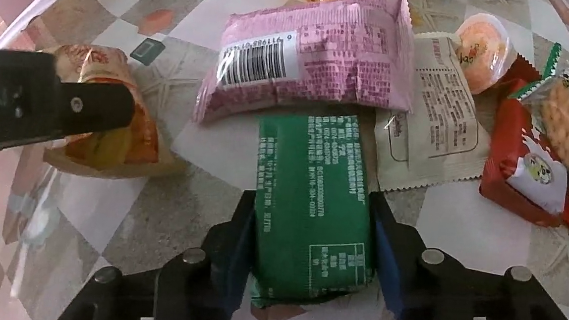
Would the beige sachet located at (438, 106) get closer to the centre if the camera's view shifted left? no
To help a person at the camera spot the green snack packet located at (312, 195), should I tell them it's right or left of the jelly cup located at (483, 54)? left
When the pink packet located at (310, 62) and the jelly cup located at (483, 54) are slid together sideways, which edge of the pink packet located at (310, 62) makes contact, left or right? right
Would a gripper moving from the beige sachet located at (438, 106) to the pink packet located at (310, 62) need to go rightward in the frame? no
